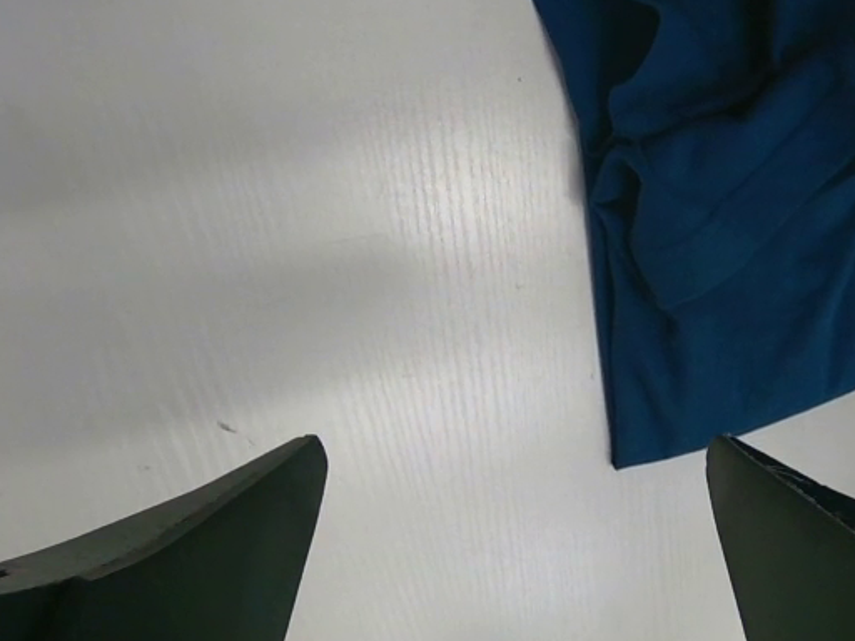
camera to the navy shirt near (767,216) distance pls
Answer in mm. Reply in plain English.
The navy shirt near (767,216) is at a depth of 299 millimetres.
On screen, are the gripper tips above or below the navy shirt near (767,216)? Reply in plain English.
In the shot, the gripper tips are below the navy shirt near (767,216).
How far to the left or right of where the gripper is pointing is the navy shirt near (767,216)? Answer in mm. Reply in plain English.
Taken left-right from the claw, the navy shirt near (767,216) is located 115 millimetres right.
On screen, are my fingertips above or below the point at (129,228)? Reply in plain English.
In the picture, the fingertips are below the point at (129,228).
